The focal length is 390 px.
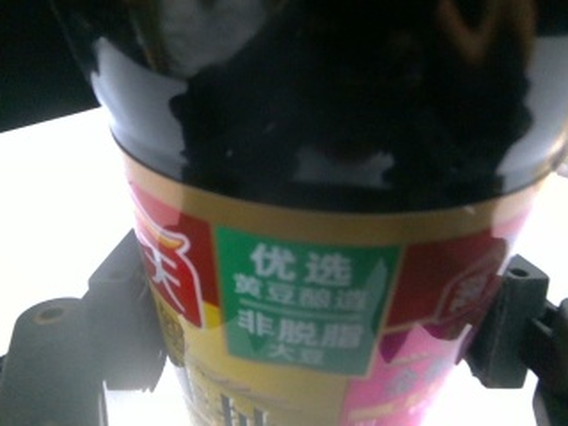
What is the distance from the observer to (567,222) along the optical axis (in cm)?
28.8

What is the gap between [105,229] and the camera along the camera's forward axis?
9.30 inches

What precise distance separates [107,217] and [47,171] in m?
0.093

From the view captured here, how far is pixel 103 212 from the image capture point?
251 mm

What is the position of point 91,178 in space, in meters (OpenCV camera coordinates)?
(-0.147, -0.026, 0.287)

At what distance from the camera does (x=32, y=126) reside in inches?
14.32

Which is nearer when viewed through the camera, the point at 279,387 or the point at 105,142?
the point at 279,387

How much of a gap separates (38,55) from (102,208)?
0.299 meters

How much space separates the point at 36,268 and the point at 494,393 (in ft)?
0.755

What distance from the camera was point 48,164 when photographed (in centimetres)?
30.3

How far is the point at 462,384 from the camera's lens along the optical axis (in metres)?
0.158

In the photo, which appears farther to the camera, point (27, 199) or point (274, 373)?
point (27, 199)

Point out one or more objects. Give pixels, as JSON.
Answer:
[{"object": "label", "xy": [307, 307]}]

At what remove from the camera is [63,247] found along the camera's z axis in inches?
8.73

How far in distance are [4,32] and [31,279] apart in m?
0.349

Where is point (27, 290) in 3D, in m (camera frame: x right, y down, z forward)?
(-0.134, 0.041, 0.194)

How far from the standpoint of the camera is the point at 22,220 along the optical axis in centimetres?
24.1
